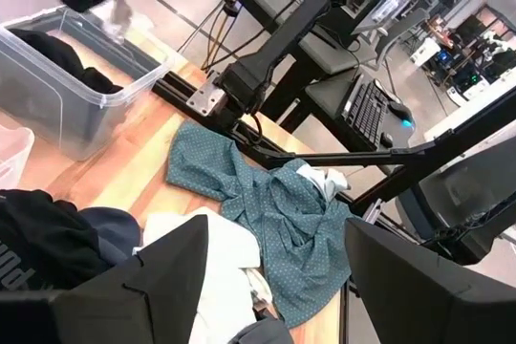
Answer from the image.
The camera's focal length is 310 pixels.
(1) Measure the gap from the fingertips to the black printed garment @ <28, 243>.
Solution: about 29.5 centimeters
